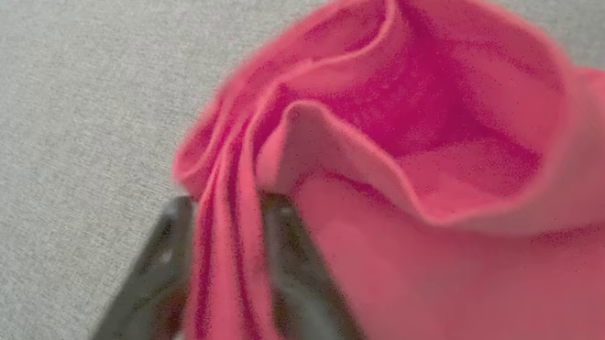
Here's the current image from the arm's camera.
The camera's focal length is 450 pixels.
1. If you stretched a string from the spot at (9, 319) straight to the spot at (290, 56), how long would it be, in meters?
~0.194 meters.
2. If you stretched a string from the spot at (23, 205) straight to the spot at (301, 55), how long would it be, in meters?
~0.194 meters.
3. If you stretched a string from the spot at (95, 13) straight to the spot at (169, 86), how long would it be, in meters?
~0.104 meters.
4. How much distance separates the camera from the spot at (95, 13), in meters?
~0.274 meters.
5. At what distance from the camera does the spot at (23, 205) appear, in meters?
~0.224 meters.
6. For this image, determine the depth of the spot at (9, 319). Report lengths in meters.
~0.202 meters.
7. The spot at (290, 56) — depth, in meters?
~0.111 meters.
